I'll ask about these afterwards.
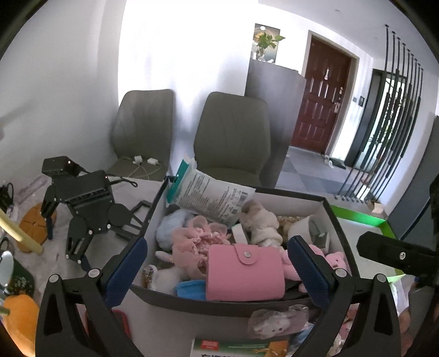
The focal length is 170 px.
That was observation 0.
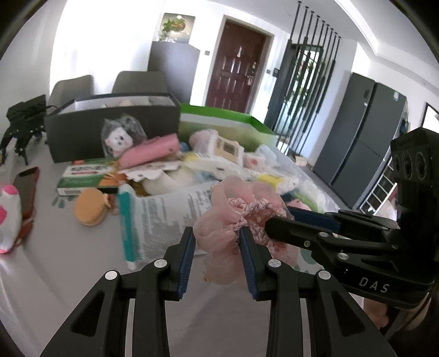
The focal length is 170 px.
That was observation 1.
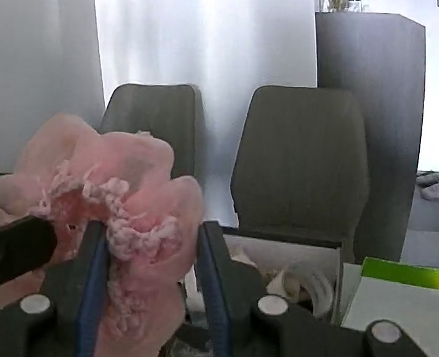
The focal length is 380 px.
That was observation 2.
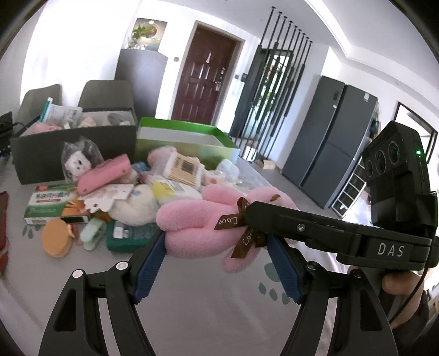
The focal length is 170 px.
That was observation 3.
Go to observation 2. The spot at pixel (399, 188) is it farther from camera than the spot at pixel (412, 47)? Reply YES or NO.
YES.

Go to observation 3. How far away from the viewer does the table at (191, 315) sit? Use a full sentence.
The camera sees the table at (191, 315) at a depth of 0.159 m.

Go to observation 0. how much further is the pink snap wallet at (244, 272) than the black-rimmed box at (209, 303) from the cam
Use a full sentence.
The camera's distance to the pink snap wallet at (244, 272) is greater than its distance to the black-rimmed box at (209, 303) by 0.040 m.

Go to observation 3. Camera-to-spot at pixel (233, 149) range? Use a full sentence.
The z-distance from the camera to the spot at pixel (233, 149) is 0.439 m.

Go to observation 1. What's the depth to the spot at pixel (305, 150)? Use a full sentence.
The spot at pixel (305, 150) appears at a camera distance of 2.413 m.

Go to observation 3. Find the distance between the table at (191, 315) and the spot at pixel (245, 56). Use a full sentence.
In the real scene, the table at (191, 315) and the spot at pixel (245, 56) are separated by 3.573 m, point to point.

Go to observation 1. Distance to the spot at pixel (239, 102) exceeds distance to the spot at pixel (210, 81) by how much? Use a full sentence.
The difference in camera distance, the spot at pixel (239, 102) minus the spot at pixel (210, 81), is 0.455 m.

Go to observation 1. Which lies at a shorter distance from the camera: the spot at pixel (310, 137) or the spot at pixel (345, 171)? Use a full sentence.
Looking at the spot at pixel (310, 137) and the spot at pixel (345, 171), the camera sits closer to the spot at pixel (345, 171).

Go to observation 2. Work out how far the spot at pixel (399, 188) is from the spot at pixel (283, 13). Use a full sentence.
The 3D distance between the spot at pixel (399, 188) and the spot at pixel (283, 13) comes to 0.743 m.

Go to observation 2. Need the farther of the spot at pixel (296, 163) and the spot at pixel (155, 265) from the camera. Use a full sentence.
Ranking the spot at pixel (296, 163) and the spot at pixel (155, 265) by depth, the farther comes out as the spot at pixel (296, 163).

